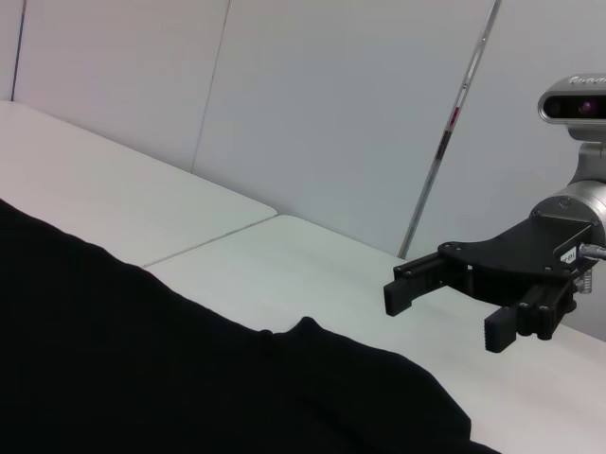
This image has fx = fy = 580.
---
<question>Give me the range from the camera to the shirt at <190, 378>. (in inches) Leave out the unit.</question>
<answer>16.4</answer>
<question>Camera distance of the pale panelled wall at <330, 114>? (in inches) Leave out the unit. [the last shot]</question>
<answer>32.3</answer>
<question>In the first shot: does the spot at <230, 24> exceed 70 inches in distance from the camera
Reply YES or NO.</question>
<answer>NO</answer>
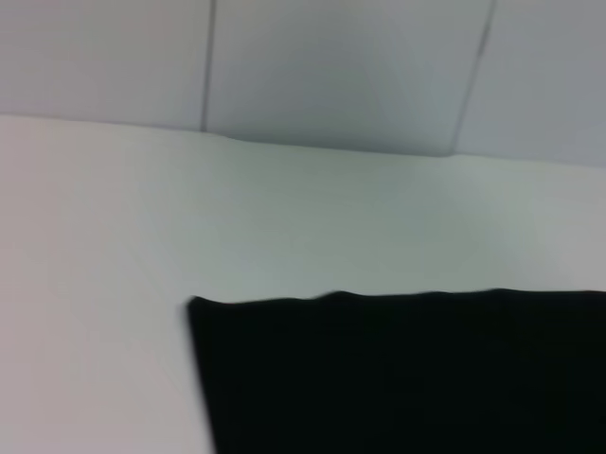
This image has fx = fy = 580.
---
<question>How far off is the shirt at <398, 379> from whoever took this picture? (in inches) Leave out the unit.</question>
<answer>15.0</answer>
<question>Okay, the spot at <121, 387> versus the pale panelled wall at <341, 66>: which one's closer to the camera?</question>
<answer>spot at <121, 387></answer>
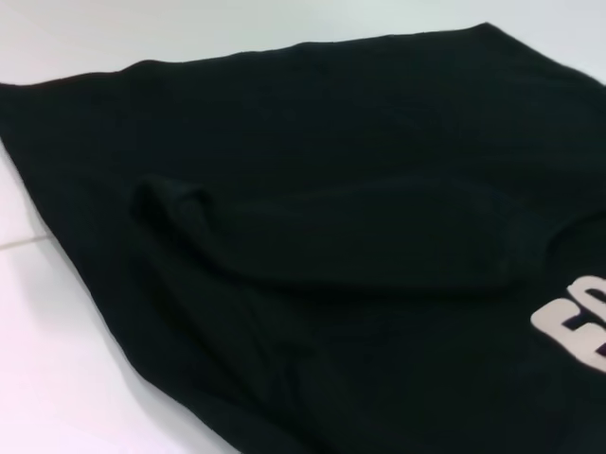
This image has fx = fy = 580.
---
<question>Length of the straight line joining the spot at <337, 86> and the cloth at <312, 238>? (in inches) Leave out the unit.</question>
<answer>8.2</answer>
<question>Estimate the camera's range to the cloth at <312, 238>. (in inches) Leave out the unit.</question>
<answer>12.4</answer>
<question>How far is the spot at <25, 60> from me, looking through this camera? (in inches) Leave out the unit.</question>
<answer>17.4</answer>
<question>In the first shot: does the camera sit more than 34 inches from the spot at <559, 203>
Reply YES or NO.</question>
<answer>NO</answer>
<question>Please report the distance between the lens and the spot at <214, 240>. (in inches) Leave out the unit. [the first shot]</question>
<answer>27.4</answer>
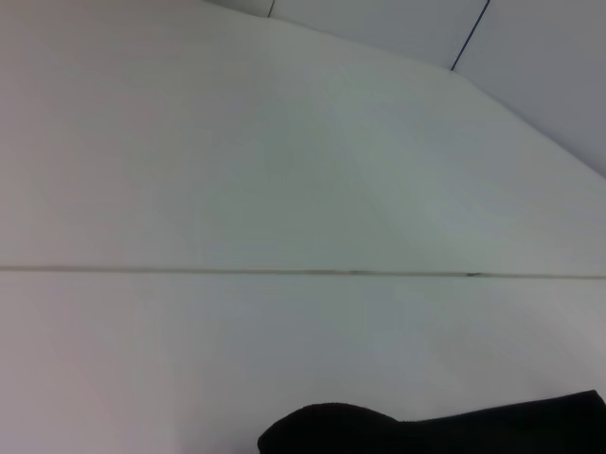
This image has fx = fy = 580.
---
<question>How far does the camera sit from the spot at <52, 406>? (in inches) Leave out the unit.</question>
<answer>8.1</answer>
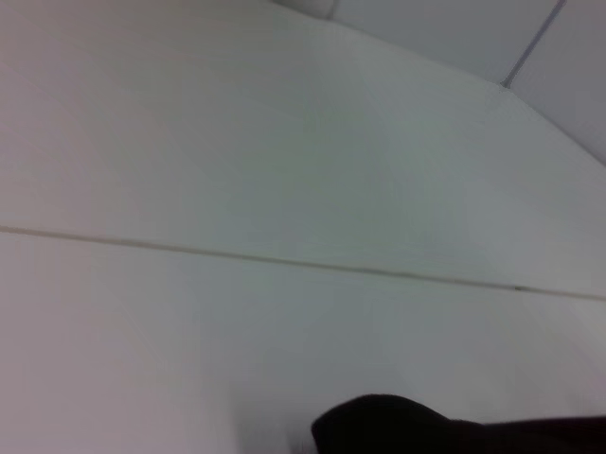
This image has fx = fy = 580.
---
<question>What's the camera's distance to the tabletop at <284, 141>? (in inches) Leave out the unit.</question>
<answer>17.3</answer>
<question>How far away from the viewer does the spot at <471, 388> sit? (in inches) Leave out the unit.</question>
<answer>11.6</answer>
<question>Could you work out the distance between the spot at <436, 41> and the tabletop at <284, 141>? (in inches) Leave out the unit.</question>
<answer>23.1</answer>
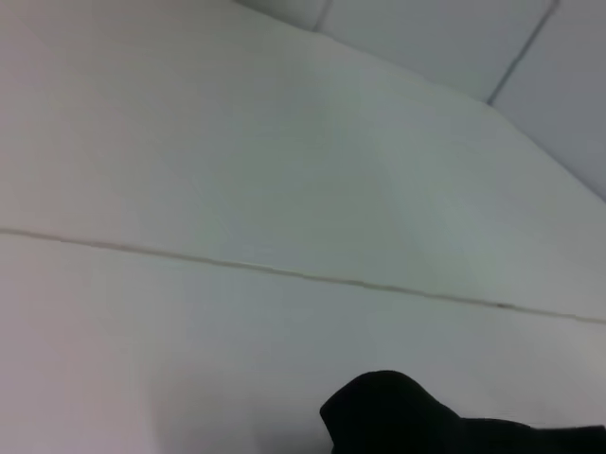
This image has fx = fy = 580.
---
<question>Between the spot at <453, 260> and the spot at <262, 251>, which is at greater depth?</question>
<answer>spot at <453, 260></answer>
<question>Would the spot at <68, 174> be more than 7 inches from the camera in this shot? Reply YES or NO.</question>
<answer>YES</answer>
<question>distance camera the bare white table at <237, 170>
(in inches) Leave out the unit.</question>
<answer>15.5</answer>
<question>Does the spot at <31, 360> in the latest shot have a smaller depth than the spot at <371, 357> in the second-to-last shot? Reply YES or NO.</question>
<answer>YES</answer>
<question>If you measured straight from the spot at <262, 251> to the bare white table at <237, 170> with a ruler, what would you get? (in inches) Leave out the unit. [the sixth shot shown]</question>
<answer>3.4</answer>
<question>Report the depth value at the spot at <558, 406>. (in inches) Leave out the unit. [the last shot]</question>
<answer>13.5</answer>
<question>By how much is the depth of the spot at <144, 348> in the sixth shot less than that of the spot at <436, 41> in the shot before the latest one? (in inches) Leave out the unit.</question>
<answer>27.3</answer>
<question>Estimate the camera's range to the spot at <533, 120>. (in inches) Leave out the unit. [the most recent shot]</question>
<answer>37.2</answer>
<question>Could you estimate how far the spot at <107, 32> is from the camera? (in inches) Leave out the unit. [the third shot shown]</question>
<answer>19.9</answer>
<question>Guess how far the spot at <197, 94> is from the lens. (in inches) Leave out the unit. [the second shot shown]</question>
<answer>29.3</answer>
